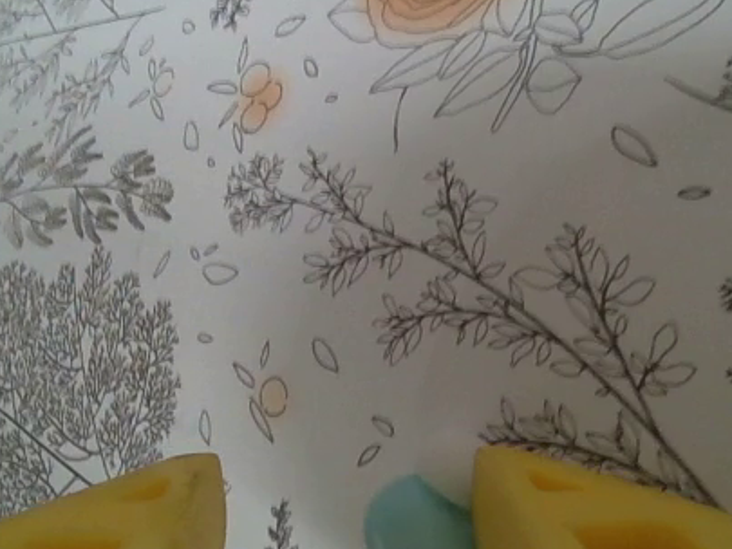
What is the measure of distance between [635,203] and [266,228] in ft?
0.24

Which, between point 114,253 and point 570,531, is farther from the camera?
point 114,253

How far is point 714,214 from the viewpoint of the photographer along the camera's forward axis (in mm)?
94

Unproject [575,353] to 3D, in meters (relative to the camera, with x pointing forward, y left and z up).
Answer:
(0.102, -0.030, -0.011)

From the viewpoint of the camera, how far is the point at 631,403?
96 millimetres

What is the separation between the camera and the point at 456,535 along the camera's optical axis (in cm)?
10.7

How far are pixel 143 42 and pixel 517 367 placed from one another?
14.6 centimetres

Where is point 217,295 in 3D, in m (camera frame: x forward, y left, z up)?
(0.151, 0.032, -0.004)

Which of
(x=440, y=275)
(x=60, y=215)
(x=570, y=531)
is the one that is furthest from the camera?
(x=60, y=215)

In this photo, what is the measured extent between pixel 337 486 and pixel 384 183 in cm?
5.4

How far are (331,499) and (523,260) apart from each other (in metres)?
0.05

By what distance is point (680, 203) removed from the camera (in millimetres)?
97

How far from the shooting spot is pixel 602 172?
105 millimetres

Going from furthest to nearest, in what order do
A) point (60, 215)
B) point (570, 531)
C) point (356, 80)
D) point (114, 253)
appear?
point (60, 215) > point (114, 253) > point (356, 80) > point (570, 531)

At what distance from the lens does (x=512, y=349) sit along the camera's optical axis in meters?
0.11

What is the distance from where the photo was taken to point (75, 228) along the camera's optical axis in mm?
194

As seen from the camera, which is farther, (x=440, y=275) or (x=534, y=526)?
(x=440, y=275)

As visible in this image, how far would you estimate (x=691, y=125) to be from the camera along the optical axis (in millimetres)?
98

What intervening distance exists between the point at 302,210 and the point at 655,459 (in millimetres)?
78

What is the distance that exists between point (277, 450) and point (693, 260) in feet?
0.26

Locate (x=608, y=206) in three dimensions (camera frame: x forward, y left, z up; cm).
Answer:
(10.3, -3.5, 1.0)

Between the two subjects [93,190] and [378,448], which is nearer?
[378,448]

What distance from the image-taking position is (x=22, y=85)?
0.783ft
